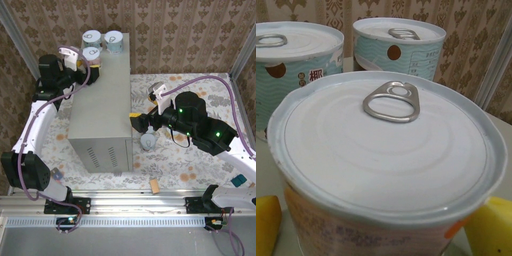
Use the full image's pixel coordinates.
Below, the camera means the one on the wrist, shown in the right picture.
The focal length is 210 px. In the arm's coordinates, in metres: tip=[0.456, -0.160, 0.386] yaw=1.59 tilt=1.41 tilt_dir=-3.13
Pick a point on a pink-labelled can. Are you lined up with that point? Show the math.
Pink-labelled can: pixel (385, 154)
Spot straight below the gripper: (370, 204)
Gap right in the picture ≈ 0.003 m
Gap up in the picture ≈ -0.010 m, after correcting for the viewing angle (in raw pixels, the point is above the landing spot)
Picture right, in the arm's axes = (cos(yaw), sin(yaw)) = (cos(1.59), sin(1.59)) = (-0.019, 1.000)
Picture up, in the arm's axes = (-sin(yaw), cos(yaw)) = (-1.000, -0.019)
Move = gap right * picture right + gap up * picture up = 0.003 * (-0.019, 1.000) + (-0.010) * (-1.000, -0.019) = (0.010, 0.003) m
New position = tip + move = (0.456, -0.160) + (0.010, 0.003) = (0.466, -0.157) m
Length of the move = sqrt(0.010^2 + 0.003^2) = 0.010 m
Lined up (within 0.02 m)? 0.010 < 0.02, so yes
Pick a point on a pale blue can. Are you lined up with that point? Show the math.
Pale blue can: pixel (279, 74)
Spot straight below the gripper: (370, 204)
Gap right in the picture ≈ -0.050 m
Gap up in the picture ≈ 0.050 m
Picture right, in the arm's axes = (cos(yaw), sin(yaw)) = (cos(1.59), sin(1.59)) = (-0.019, 1.000)
Picture up, in the arm's axes = (-sin(yaw), cos(yaw)) = (-1.000, -0.019)
Move = gap right * picture right + gap up * picture up = -0.050 * (-0.019, 1.000) + 0.050 * (-1.000, -0.019) = (-0.049, -0.051) m
New position = tip + move = (0.456, -0.160) + (-0.049, -0.051) = (0.407, -0.211) m
Length of the move = sqrt((-0.049)^2 + (-0.051)^2) = 0.071 m
Lined up (within 0.02 m)? 0.071 >= 0.02, so no
